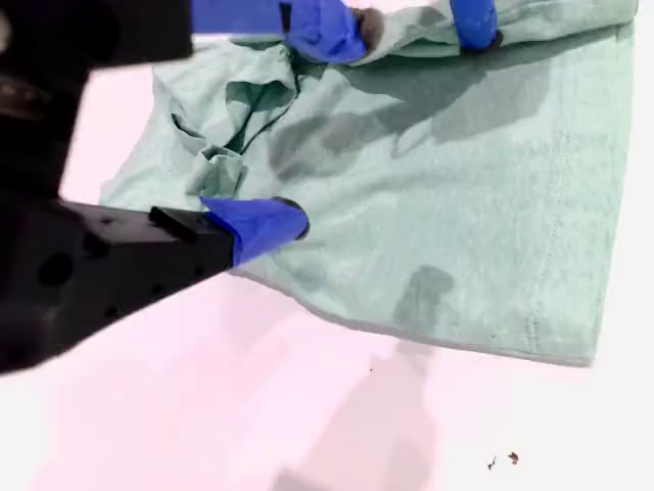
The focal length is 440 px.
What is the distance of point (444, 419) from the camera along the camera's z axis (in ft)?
0.502

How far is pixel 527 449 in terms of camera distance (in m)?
0.137

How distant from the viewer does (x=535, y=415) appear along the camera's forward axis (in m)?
0.139

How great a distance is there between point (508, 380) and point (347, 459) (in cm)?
6.9

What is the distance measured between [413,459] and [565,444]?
0.163 feet

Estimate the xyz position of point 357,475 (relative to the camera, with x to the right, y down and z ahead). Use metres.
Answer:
(0.003, 0.095, 0.162)

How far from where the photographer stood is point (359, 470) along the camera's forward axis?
0.533ft

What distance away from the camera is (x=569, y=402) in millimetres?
135

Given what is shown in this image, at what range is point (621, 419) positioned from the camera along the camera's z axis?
12.7 cm

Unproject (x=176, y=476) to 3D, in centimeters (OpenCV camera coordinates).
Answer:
(-7.9, 11.9, 20.4)

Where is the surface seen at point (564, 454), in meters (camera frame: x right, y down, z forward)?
(0.063, 0.070, 0.132)

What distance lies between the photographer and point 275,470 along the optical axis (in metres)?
0.180

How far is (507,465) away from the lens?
5.45 inches

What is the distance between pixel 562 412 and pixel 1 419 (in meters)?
0.344

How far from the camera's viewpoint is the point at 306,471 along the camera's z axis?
6.81 inches
